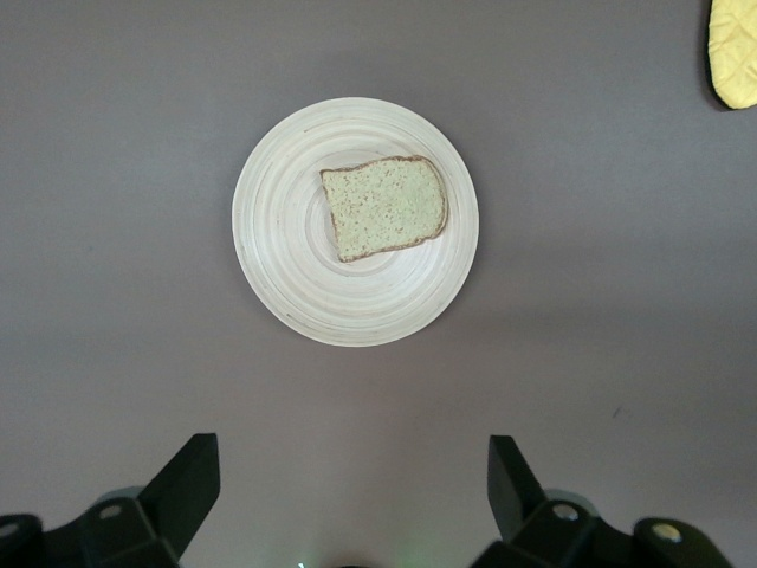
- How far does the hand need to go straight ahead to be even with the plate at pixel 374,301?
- Approximately 44 centimeters
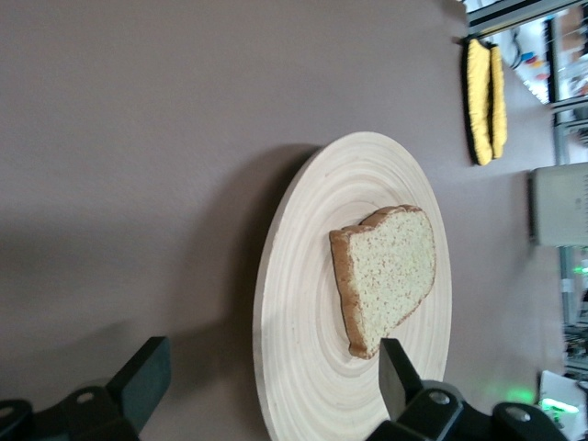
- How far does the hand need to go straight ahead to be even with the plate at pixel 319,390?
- Approximately 10 centimeters
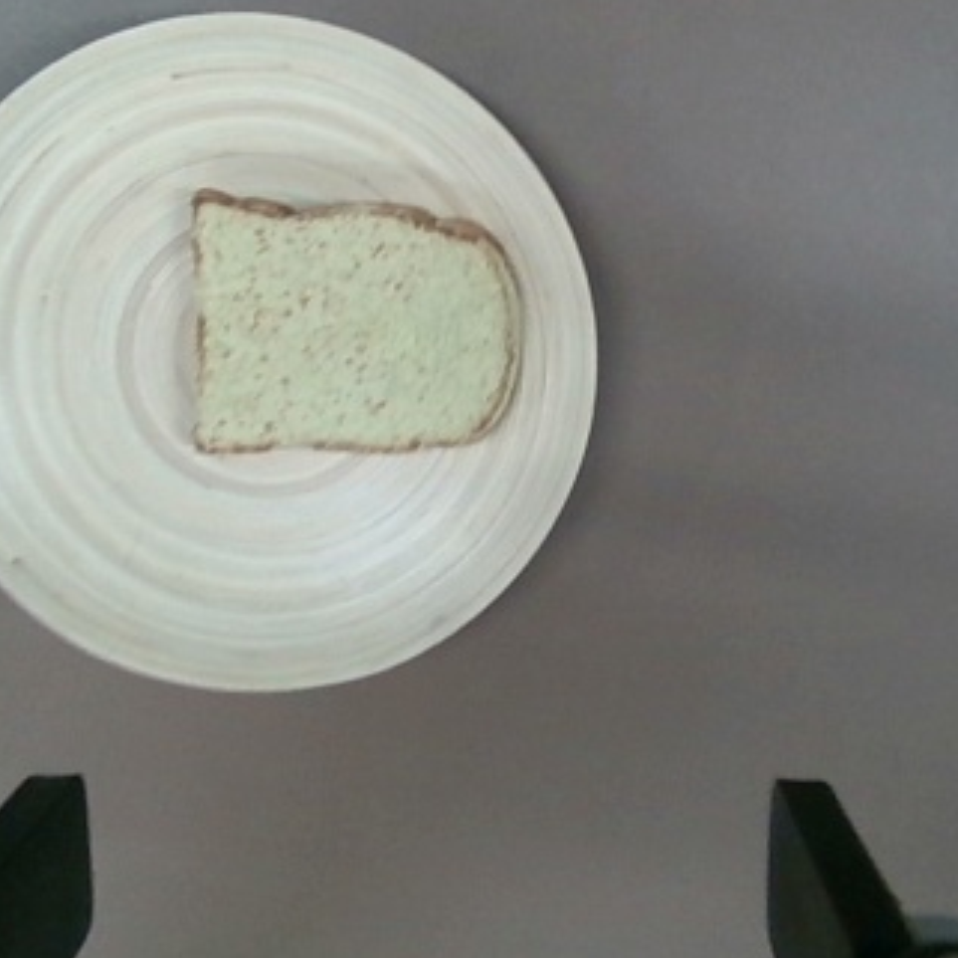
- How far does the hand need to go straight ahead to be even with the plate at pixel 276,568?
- Approximately 39 centimeters
